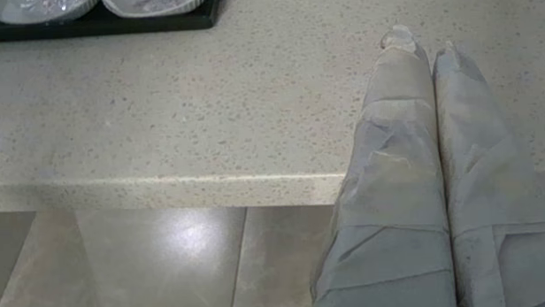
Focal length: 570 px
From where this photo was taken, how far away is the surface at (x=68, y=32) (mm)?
516 millimeters
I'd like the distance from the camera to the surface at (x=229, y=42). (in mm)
491 millimeters
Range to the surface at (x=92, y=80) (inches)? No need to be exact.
19 inches
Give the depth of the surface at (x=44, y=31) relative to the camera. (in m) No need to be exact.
0.52 meters
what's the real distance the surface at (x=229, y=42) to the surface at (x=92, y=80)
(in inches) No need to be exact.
4 inches
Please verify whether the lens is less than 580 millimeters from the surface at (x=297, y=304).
no
